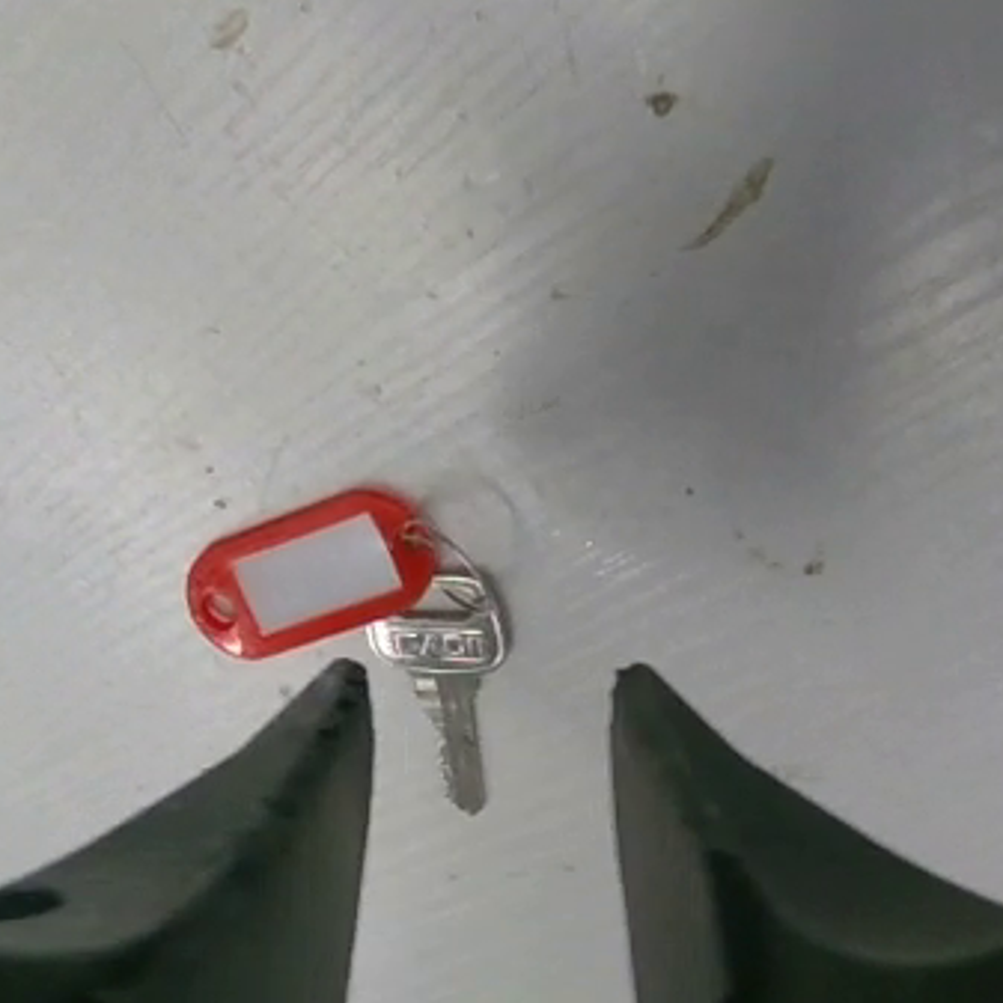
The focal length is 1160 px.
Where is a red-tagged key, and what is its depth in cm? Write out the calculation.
Location: (337, 566)
Opposite edges: (289, 515), (334, 635)
Apparent size = √((334 − 289)² + (635 − 515)²) = 128 px
True size ≈ 2.2 cm
Distance = focal length × true size / apparent size = 1160 × 2.2 / 128 = 19.9 cm
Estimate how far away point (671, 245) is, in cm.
15.9
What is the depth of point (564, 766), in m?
0.209
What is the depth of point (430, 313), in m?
0.172
